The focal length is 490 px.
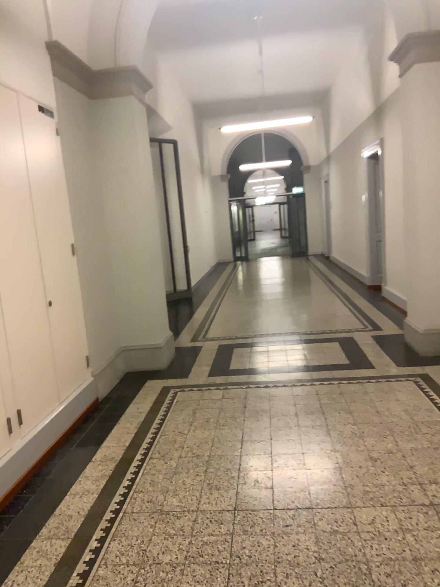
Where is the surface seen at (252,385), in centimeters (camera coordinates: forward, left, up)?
(445, -30, -89)

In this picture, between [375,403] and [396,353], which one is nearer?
[375,403]

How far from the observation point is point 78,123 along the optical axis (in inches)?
173

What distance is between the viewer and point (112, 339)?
497 cm

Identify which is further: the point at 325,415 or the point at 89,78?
the point at 89,78

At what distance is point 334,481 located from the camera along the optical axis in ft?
9.06

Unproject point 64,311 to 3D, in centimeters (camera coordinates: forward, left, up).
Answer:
(380, 120, -19)

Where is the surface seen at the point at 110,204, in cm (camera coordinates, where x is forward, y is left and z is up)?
(485, 108, 82)

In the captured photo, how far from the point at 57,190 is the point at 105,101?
4.58 ft

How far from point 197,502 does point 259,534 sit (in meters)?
0.43

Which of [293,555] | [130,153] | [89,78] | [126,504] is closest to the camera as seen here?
[293,555]

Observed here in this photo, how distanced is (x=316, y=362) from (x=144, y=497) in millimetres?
2588

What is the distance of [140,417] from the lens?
12.7ft

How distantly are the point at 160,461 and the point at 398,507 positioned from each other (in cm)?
145

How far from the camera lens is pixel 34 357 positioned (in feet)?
10.8

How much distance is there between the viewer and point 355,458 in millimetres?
2998

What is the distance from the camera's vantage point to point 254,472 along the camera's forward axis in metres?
2.92

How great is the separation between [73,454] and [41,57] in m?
2.87

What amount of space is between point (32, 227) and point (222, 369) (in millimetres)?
2400

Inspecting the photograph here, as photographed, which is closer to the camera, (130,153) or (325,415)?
(325,415)

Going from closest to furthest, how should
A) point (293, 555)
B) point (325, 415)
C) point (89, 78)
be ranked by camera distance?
point (293, 555) < point (325, 415) < point (89, 78)

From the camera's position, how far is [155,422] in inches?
148

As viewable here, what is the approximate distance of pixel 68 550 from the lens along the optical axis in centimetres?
235
